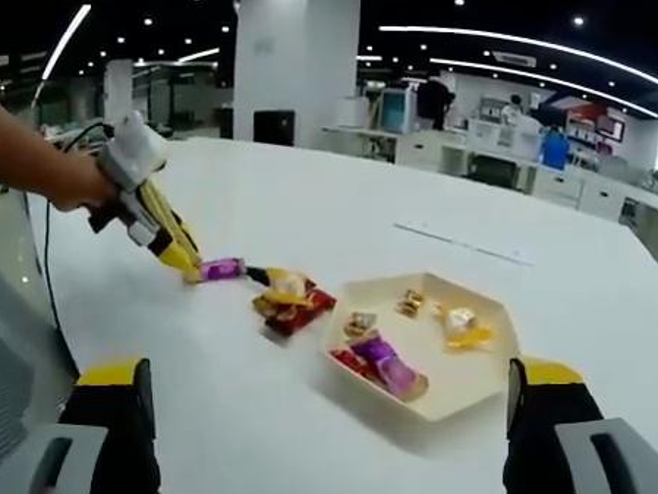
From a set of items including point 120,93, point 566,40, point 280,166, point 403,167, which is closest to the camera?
point 280,166

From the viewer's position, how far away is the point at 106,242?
472 mm

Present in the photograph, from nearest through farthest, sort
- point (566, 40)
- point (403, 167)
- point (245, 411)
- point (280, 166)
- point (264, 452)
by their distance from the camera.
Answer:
point (264, 452), point (245, 411), point (280, 166), point (403, 167), point (566, 40)

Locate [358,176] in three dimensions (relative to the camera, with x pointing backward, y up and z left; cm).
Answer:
(-99.8, 23.1, -9.6)

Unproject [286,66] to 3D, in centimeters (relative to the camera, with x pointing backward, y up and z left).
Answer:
(-261.8, 173.8, 42.0)

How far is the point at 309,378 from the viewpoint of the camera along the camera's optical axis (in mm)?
270

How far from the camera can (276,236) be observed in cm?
54.7

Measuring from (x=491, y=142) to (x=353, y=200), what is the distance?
6.253ft

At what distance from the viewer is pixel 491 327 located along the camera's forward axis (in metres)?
0.318

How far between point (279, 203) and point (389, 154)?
2624mm

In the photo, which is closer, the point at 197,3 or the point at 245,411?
the point at 245,411

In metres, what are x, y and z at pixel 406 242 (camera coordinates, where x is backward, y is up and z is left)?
(-0.552, 0.007, -0.141)

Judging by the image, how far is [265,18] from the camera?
2530 millimetres

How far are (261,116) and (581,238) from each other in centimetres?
281.5

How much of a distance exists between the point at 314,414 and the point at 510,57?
642.0 centimetres

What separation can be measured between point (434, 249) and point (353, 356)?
32.2 cm

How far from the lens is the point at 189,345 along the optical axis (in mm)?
291

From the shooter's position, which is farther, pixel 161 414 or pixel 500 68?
pixel 500 68

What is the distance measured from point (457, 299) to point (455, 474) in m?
0.223

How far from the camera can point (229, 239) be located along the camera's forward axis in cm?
52.3

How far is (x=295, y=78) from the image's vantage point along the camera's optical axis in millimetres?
2621

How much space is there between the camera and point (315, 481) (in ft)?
0.579

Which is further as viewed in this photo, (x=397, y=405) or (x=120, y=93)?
(x=120, y=93)
